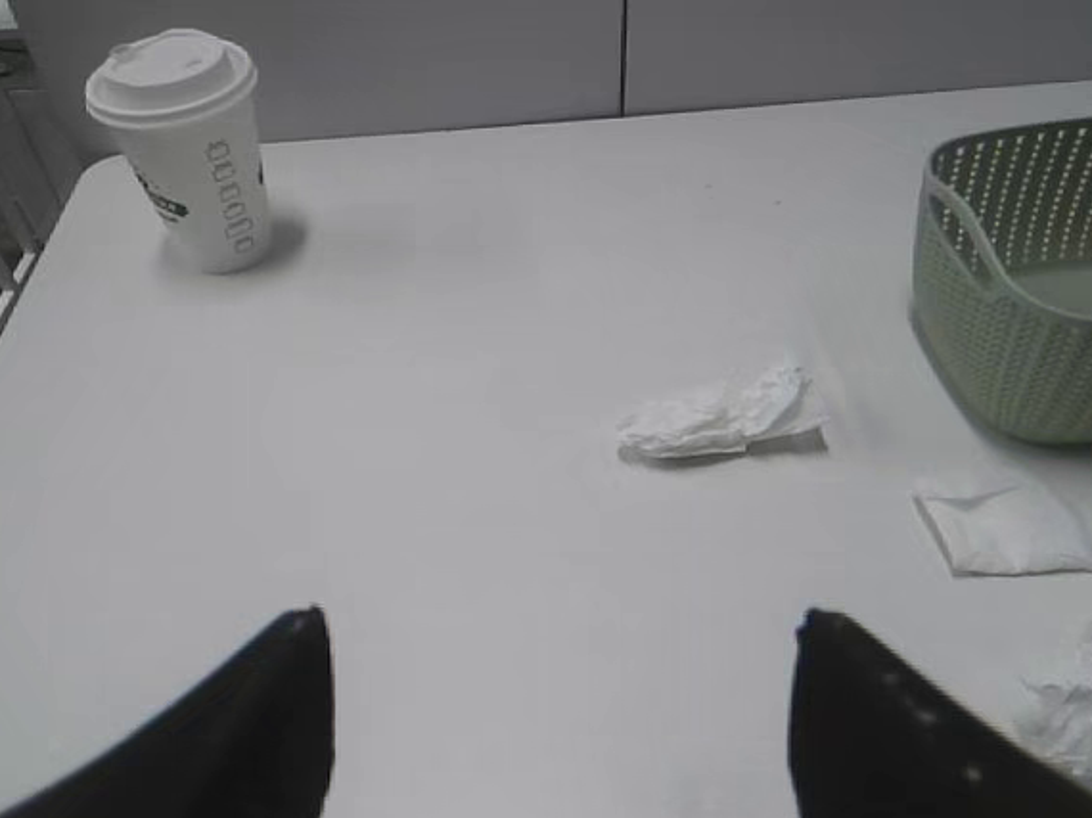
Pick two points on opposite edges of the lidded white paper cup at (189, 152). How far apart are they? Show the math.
Real size: about 7.4 cm
Edges: (142, 183), (253, 111)
Size in pixels = sqrt((253 - 142)^2 + (183 - 111)^2) = 132 px
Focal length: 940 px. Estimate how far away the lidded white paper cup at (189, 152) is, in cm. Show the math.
Distance from the camera = focal length * real size / size in pixels = 940 * 7.4 / 132 = 52.7 cm
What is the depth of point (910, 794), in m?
0.085
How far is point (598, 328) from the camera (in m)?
0.536
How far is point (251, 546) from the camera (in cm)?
43.5
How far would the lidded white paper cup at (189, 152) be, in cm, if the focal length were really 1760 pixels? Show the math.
Distance from the camera = focal length * real size / size in pixels = 1760 * 7.4 / 132 = 98.7 cm
